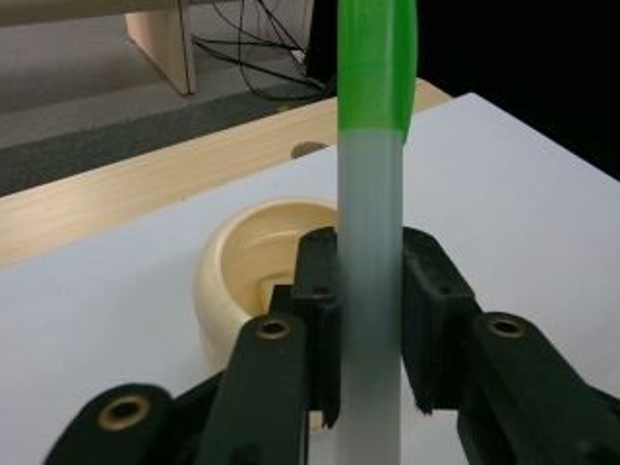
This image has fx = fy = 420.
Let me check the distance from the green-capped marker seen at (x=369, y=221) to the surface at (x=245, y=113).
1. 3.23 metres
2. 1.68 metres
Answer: 2
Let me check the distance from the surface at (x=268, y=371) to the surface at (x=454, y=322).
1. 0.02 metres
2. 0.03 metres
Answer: 2
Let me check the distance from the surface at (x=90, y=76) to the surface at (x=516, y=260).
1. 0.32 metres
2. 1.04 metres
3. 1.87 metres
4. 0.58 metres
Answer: 3
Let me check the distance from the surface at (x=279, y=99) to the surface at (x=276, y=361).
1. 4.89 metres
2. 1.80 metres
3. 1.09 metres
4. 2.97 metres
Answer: 2
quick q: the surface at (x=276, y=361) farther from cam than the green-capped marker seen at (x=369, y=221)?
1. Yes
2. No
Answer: 2
